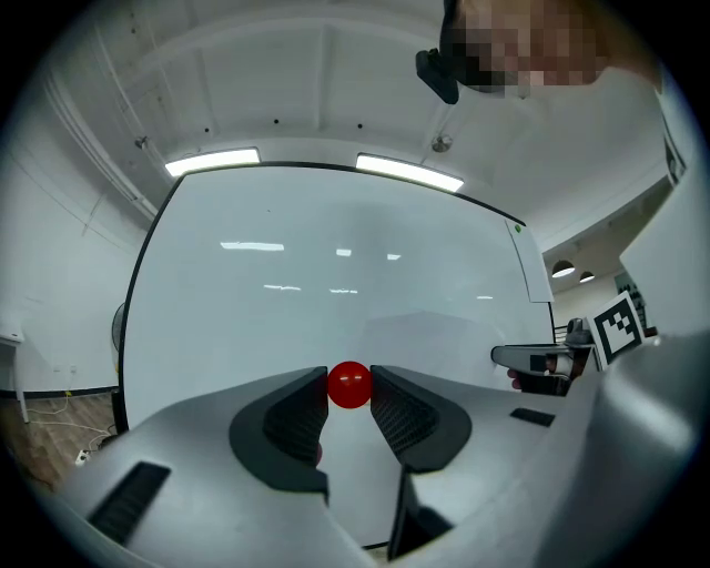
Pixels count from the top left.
I want to know how far the point at (306, 321) is from the camera. [m] Format: JSON
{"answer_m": 0.247}

What's the depth of the point at (504, 301) in this frame? [m] Format: JSON
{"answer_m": 0.338}

What's the as-the-crow-flies distance from the point at (306, 321) to the point at (245, 149)? [m] Format: JSON
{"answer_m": 1.886}

Order the point at (260, 241) and the point at (245, 149) by distance to the camera: which is closest? Format: JSON
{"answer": "point at (260, 241)"}

Quick sanity check: the point at (326, 173) more than 0.8 m out from the camera? Format: JSON
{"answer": false}

In this picture, how far from the camera is the point at (353, 275)? [m] Format: JSON
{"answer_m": 0.284}

Quick one: depth of the point at (497, 192)? [m] Format: JSON
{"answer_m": 2.094}

How far from the point at (260, 241) is the point at (326, 173)? [m] Format: JSON
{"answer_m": 0.226}

